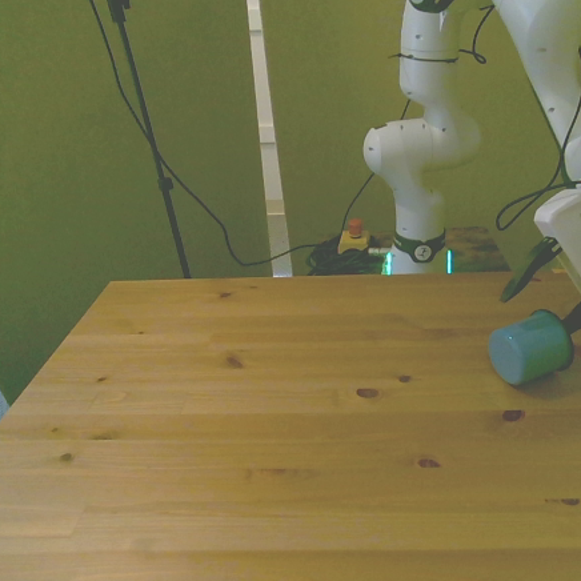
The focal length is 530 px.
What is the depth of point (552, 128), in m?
0.815
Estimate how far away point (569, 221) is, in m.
0.656
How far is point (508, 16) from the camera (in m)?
0.745
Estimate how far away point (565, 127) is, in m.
0.799
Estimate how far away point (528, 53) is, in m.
0.761
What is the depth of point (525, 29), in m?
0.732
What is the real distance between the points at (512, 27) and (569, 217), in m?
0.307
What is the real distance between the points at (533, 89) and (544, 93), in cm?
2.3
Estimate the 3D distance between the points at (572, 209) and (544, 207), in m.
0.033
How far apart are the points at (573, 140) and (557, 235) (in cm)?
22.5
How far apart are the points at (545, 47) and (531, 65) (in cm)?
3.6
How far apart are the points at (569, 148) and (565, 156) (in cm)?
1.3
